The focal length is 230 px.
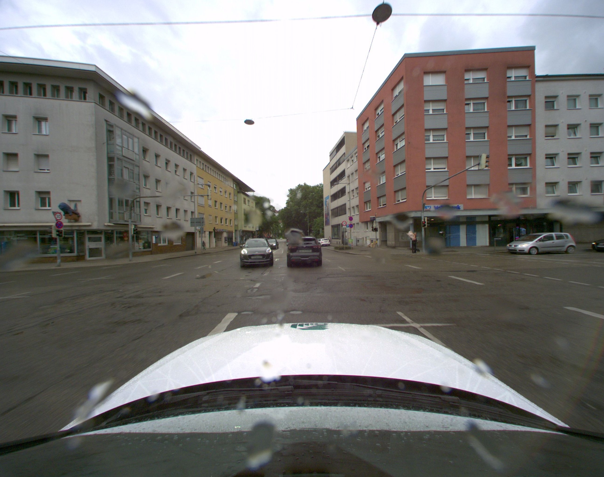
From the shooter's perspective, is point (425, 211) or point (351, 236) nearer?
point (425, 211)

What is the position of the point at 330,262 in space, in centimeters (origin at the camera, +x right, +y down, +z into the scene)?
(141, 144, 1328)

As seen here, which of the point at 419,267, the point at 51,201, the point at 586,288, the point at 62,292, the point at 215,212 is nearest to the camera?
the point at 586,288

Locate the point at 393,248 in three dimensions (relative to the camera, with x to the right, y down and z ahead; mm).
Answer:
(9275, 1222, 23958)

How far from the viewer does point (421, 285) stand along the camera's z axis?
22.2 ft

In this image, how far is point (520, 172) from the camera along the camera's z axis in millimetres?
21639

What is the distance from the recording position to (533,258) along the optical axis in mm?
12750

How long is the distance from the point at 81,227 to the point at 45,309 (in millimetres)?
18508

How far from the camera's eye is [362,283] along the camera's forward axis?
7261 mm

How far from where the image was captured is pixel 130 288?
711cm

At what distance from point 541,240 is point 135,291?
23.4 m

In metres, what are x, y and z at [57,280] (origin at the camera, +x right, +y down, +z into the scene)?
(-10.41, 1.80, 9.46)

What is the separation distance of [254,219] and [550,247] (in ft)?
197

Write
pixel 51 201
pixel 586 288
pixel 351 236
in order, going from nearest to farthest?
pixel 586 288 < pixel 51 201 < pixel 351 236

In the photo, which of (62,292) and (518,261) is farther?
(518,261)

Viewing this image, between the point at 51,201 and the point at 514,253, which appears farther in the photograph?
the point at 51,201

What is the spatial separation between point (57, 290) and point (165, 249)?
22.5 metres

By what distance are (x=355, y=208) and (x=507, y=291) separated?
102ft

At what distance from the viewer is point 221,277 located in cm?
869

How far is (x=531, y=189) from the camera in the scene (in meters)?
21.8

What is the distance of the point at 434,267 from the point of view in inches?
409

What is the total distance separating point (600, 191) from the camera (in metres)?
22.0

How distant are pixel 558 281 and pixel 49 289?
16144 mm
